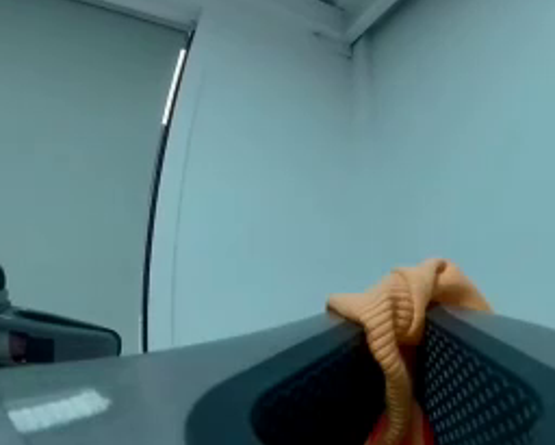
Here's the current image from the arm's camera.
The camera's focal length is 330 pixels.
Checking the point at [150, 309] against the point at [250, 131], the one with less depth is the point at [150, 309].
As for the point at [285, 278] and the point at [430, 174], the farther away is the point at [285, 278].
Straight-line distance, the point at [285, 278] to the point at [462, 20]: 147 cm.
